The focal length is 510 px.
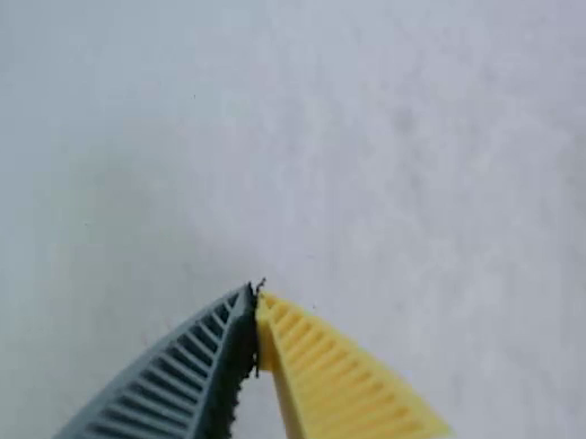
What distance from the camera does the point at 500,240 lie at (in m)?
0.168

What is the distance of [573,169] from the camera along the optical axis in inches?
6.68

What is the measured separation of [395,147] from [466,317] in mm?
66

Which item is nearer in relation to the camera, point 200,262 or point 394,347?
point 394,347

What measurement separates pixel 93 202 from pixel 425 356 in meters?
0.147

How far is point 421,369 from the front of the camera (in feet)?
0.524

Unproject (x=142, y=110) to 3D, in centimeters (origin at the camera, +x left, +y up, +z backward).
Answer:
(6.8, 4.9, -22.9)

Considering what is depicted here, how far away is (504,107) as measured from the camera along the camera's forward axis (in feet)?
0.602

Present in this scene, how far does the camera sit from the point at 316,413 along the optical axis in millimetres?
87

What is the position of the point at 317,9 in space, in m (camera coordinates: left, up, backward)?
(-0.011, 0.092, -0.222)

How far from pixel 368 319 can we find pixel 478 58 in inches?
4.22

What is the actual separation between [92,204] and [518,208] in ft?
0.548

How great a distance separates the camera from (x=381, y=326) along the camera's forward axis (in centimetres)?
16.7

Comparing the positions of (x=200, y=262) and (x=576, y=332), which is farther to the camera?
(x=200, y=262)

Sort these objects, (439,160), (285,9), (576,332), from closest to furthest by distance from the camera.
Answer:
(576,332)
(439,160)
(285,9)

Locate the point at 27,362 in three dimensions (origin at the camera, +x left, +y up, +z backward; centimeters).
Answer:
(10.2, -5.5, -19.6)

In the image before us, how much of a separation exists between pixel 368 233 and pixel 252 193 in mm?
49

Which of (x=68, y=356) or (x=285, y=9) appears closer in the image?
(x=68, y=356)

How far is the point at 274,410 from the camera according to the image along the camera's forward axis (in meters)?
0.166

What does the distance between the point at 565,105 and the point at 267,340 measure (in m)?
0.135

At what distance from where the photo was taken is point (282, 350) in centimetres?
10.6

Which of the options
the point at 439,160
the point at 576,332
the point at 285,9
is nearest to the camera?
the point at 576,332

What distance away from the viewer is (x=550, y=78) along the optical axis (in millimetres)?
183
